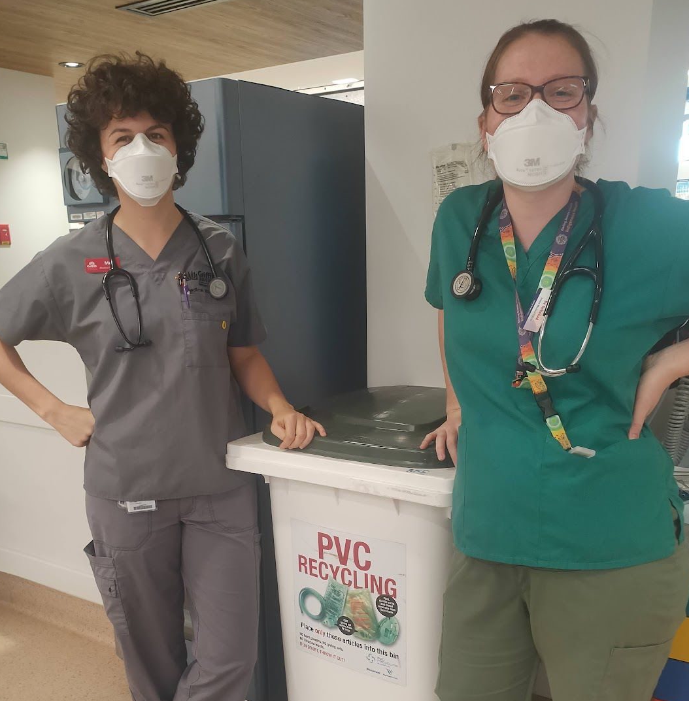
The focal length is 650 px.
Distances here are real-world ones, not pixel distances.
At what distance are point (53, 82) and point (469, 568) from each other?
18.1ft

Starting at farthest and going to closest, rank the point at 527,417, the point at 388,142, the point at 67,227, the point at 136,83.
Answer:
the point at 67,227 → the point at 388,142 → the point at 136,83 → the point at 527,417

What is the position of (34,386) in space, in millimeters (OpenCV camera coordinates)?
(-625, 73, 1306)

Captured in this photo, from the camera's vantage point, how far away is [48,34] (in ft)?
12.3

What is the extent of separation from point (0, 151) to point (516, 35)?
495 cm

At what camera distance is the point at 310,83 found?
19.1 ft

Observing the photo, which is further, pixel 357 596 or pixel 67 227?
pixel 67 227

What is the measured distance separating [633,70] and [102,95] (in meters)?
0.99

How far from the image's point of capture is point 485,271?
0.97 metres

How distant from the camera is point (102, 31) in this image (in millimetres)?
3705

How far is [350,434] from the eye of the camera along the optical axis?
4.04 feet

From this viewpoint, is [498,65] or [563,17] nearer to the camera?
[498,65]

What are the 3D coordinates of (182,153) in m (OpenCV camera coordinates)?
(-0.32, -0.39, 1.29)

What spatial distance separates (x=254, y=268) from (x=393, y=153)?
437 millimetres

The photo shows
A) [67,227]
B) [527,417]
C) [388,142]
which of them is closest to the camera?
[527,417]

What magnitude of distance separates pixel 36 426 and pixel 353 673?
54.3 inches

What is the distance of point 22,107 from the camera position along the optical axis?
5.01 meters

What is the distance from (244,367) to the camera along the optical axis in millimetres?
1392

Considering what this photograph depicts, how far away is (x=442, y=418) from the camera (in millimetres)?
1254

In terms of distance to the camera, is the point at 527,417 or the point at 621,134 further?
the point at 621,134

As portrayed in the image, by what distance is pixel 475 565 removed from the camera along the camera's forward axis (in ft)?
3.24

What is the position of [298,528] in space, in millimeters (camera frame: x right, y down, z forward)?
(-93, 359, 1306)

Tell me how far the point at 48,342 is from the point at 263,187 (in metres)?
1.00
